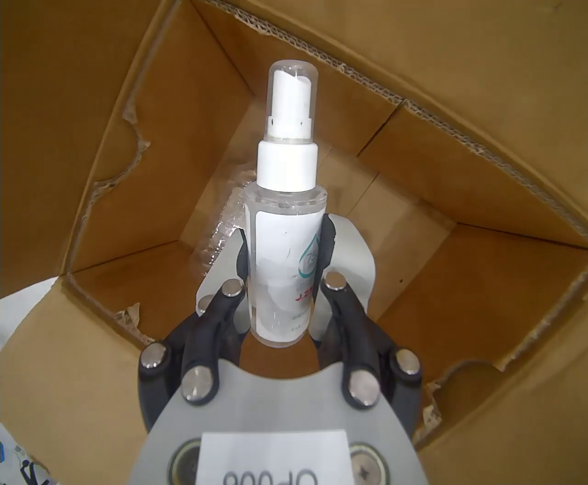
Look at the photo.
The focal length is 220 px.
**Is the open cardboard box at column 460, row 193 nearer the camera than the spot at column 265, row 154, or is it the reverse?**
Should be the spot at column 265, row 154.

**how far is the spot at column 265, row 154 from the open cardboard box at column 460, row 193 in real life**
168 mm

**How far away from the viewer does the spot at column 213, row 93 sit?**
Somewhere near 203 mm.

